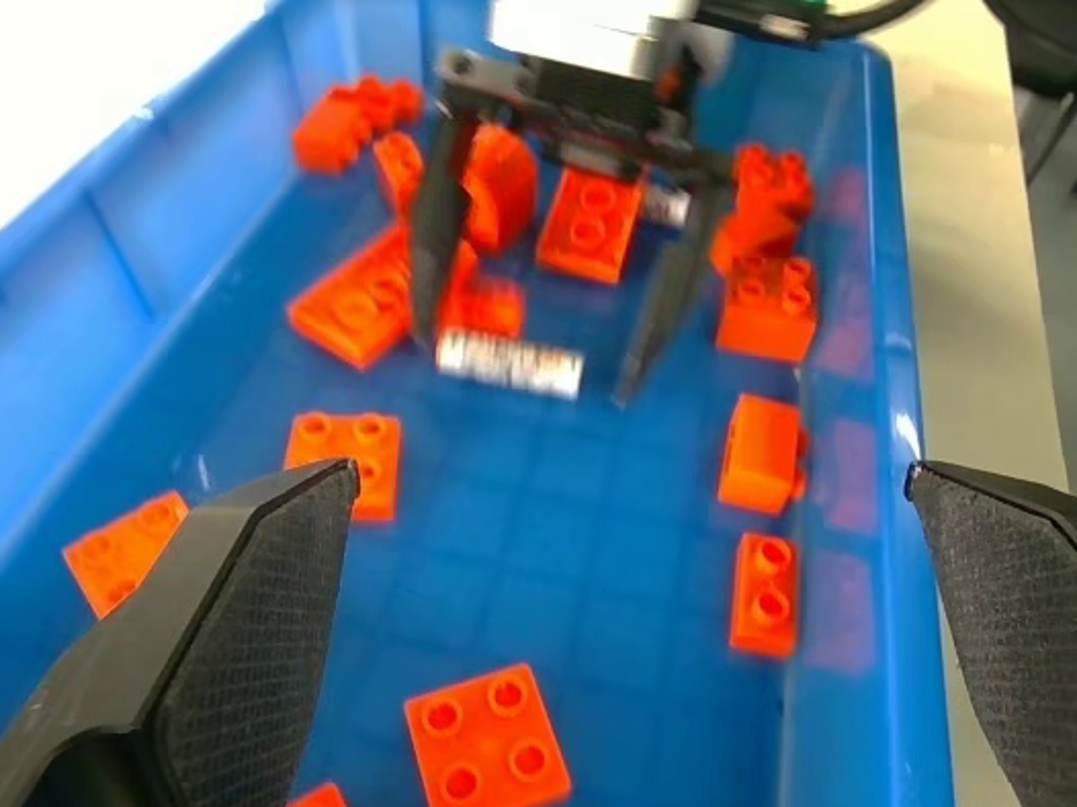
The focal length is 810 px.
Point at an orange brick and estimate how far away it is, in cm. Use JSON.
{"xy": [490, 760], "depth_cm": 17.2}
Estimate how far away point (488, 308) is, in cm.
25.6
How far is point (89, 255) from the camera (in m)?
0.21
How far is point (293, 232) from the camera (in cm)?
28.7
